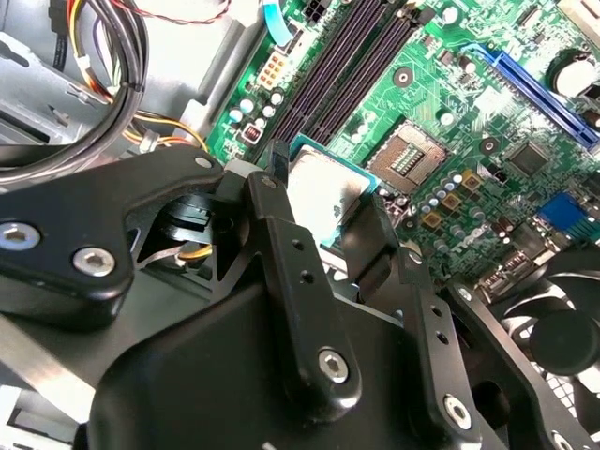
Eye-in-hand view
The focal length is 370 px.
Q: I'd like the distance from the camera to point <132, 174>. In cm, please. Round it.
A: It's about 9 cm away.
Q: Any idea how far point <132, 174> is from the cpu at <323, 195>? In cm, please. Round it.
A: roughly 8 cm
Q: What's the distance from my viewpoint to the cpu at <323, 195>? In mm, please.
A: The depth is 150 mm.
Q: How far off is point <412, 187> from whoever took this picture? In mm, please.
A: 257 mm, roughly.
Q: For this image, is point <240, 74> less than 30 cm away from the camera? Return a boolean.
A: True
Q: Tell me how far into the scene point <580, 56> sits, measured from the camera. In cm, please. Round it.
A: Its depth is about 20 cm.
